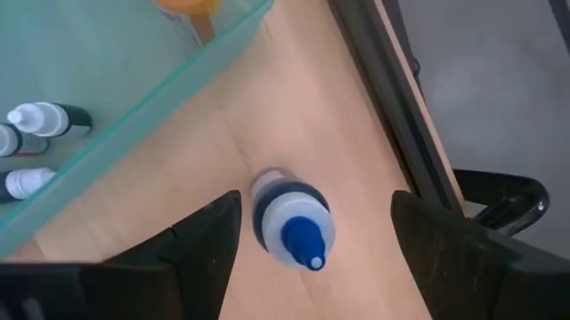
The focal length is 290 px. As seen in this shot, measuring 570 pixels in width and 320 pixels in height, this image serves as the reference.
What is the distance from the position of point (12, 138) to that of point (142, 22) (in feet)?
0.33

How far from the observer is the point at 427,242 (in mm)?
82

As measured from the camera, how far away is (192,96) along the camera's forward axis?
191 millimetres

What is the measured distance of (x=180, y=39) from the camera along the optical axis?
0.19 metres

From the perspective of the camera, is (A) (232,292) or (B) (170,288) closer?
(B) (170,288)

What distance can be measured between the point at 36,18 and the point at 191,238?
195mm

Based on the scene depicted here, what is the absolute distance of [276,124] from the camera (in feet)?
0.66

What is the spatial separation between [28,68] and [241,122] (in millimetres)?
135

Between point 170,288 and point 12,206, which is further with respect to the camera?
point 12,206

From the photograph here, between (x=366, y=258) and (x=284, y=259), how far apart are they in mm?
134

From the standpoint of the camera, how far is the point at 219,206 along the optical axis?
0.09 metres

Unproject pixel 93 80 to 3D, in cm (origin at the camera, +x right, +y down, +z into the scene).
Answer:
(-12.1, -5.1, 18.2)

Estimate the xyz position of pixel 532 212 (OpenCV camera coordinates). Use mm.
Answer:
(153, 33, 175)

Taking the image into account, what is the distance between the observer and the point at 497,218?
7.08 inches

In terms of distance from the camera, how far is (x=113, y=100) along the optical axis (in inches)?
7.25

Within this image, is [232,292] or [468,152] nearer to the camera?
[232,292]

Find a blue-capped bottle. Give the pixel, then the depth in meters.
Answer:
(294, 228), 0.100 meters

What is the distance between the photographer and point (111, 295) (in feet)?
0.15
